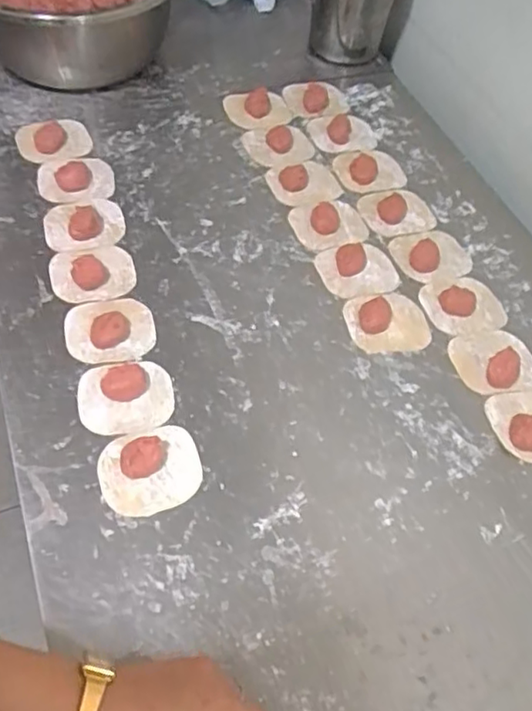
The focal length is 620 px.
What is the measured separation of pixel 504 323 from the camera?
25.34 inches

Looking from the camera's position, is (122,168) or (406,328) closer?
(406,328)

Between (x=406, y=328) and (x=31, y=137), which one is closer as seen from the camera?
(x=406, y=328)

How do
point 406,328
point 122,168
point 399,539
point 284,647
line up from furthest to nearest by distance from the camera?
point 122,168
point 406,328
point 399,539
point 284,647

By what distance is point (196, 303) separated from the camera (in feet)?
2.06

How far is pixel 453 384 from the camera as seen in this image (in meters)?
0.60

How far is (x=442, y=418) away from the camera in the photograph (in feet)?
1.89

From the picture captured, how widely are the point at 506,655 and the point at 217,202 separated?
528 millimetres

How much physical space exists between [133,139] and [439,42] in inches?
17.73

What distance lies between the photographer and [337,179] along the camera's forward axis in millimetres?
741

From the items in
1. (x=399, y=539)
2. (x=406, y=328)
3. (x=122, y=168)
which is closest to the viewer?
(x=399, y=539)

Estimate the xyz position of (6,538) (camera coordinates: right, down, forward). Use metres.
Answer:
(-0.529, 0.373, 1.268)

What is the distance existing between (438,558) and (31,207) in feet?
1.81

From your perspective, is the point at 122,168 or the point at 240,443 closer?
the point at 240,443

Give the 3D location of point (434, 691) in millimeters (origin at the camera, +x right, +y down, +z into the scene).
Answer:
(121, 240, 444)

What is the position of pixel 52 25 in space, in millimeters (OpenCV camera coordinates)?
(-237, -367, 688)

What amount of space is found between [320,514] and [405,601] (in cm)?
9.3

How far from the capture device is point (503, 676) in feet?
1.49

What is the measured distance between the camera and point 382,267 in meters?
0.67

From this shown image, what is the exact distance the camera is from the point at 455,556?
19.83 inches

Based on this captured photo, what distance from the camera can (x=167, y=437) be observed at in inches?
21.37

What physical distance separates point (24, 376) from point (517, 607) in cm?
46.1

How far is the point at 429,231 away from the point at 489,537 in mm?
351
